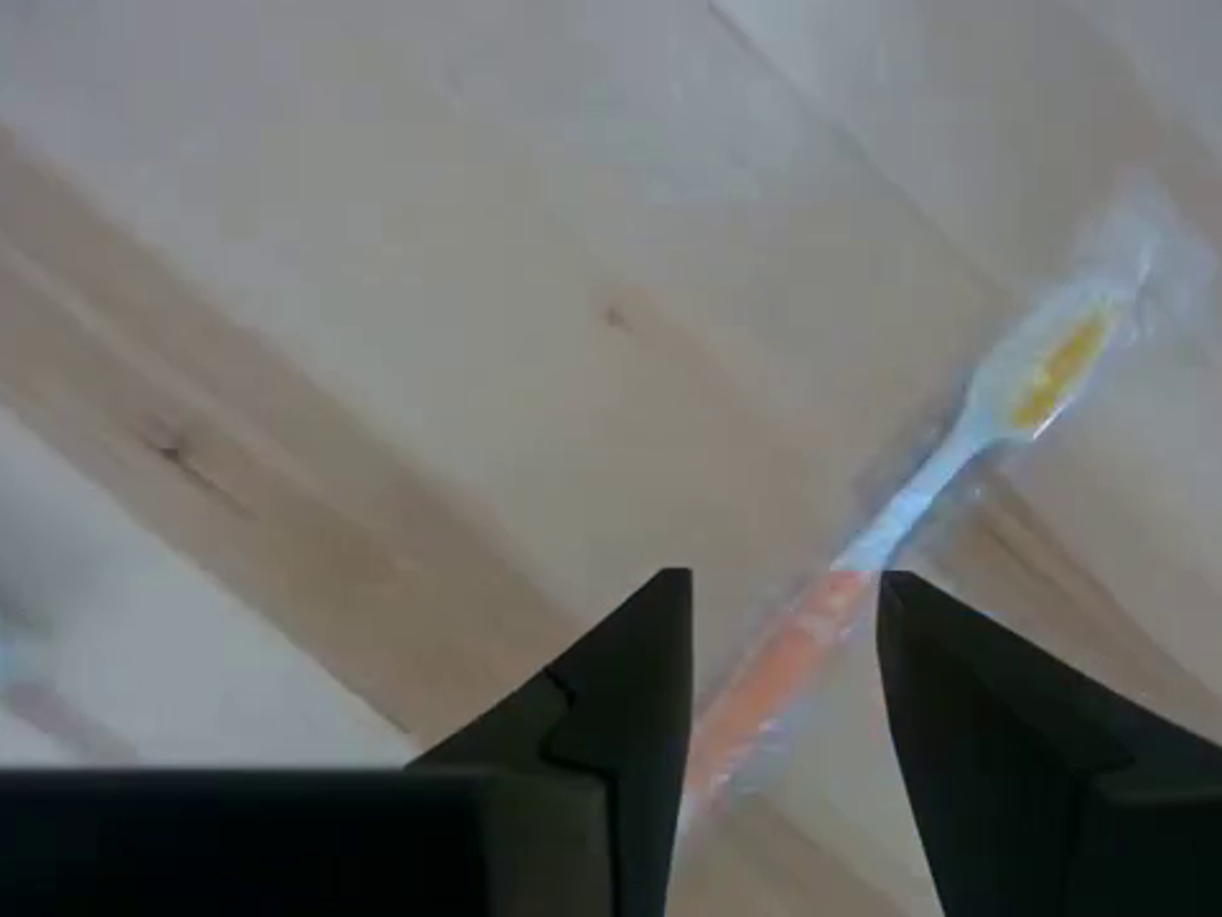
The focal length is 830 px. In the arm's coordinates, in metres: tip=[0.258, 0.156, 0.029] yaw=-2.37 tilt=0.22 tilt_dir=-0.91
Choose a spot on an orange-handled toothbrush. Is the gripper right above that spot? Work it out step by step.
Orange-handled toothbrush: at (815, 620)
Where the gripper would land: (758, 527)
Error right in the picture ≈ 0.011 m
Error up in the picture ≈ -0.018 m
Picture right, in the arm's axes = (cos(yaw), sin(yaw)) = (cos(-2.37), sin(-2.37)) = (-0.717, -0.697)
Picture up, in the arm's axes = (-sin(yaw), cos(yaw)) = (0.697, -0.717)
Move = error right × picture right + error up × picture up = 0.011 × (-0.717, -0.697) + (-0.018) × (0.697, -0.717) = (-0.020, 0.005) m
New position = tip + move = (0.258, 0.156) + (-0.020, 0.005) = (0.238, 0.161) m
Length of the move = √((-0.020)² + 0.005²) = 0.021 m
Lined up (within 0.02 m)? 0.021 ≥ 0.02, so no
